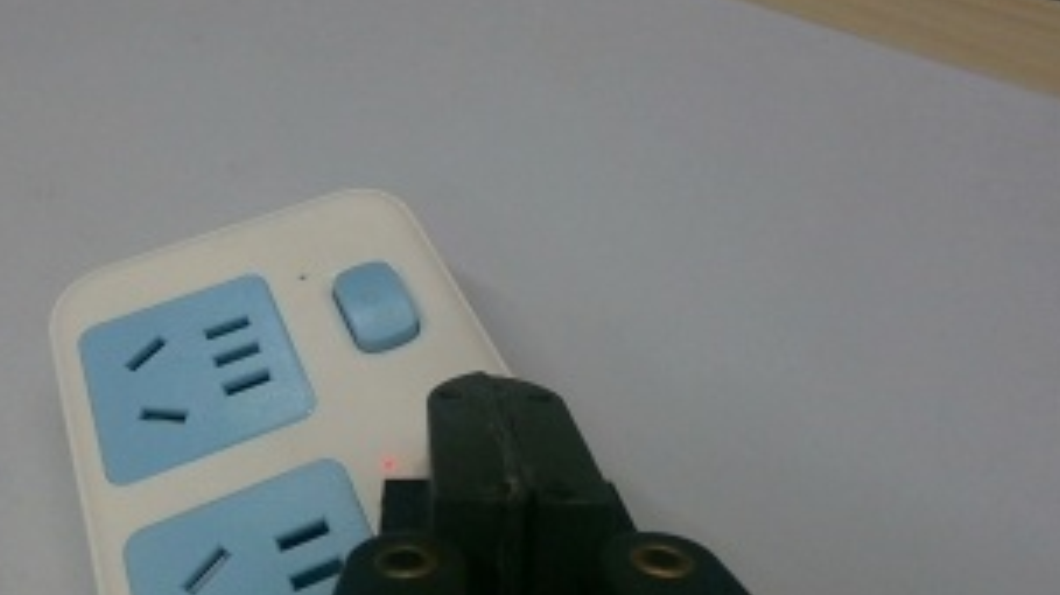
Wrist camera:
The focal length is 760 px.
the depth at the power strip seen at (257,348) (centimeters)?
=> 12.9 cm
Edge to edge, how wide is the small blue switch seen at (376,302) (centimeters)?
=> 1.1 cm
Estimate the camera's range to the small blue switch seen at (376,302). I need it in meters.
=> 0.130 m
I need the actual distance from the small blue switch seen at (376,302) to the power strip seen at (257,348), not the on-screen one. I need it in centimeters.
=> 2.2 cm
